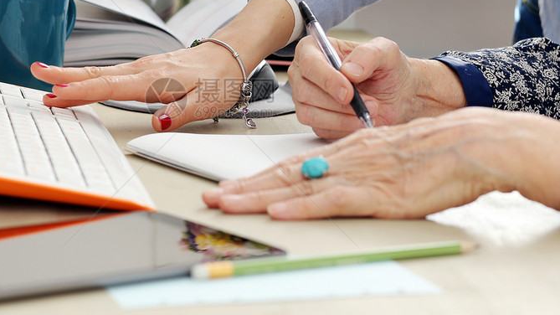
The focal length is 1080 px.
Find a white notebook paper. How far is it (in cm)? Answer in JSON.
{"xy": [222, 151], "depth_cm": 77.4}
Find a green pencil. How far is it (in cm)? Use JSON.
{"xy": [326, 259], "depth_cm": 59.4}
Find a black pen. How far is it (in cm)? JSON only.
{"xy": [333, 59], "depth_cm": 85.0}
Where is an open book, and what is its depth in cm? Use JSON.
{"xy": [136, 21], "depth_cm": 109.3}
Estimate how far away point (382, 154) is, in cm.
69.5
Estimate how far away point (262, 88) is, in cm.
102.1
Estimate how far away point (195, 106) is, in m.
0.91
